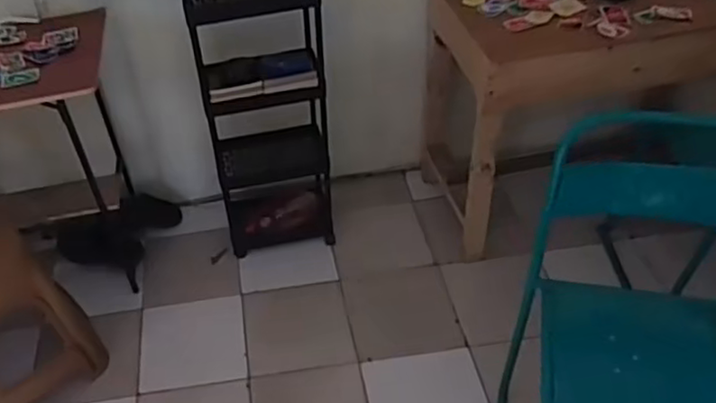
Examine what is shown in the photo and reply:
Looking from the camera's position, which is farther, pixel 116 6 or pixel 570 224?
pixel 570 224

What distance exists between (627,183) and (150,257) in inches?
51.97

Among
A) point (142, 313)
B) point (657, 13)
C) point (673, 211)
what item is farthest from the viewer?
point (142, 313)

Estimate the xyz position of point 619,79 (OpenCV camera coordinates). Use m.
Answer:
(0.622, -0.290, 1.682)

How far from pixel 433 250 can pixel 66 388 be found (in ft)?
3.709

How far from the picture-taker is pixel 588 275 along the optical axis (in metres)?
1.981

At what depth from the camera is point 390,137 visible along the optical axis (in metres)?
2.157

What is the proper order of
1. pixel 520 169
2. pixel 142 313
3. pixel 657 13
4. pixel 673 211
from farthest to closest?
pixel 520 169 > pixel 142 313 > pixel 657 13 > pixel 673 211

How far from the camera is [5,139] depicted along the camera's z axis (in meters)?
1.935

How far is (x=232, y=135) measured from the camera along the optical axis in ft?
6.263

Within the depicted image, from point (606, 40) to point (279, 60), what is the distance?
2.527ft

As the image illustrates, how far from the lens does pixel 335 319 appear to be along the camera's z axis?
5.964 feet

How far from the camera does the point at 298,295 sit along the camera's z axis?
187.6cm

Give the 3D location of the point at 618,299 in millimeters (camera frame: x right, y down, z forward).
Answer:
(496, 193, 1320)

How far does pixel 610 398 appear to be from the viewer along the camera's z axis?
4.006 feet

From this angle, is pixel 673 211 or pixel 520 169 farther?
pixel 520 169

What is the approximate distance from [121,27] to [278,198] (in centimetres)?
66.8

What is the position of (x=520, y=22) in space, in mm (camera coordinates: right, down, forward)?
(375, -416, 1619)

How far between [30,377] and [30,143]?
0.766 m

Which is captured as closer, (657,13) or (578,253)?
(657,13)

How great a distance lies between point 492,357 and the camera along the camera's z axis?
1.721 m

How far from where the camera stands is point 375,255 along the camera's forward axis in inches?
77.87

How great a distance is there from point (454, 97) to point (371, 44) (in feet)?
0.993
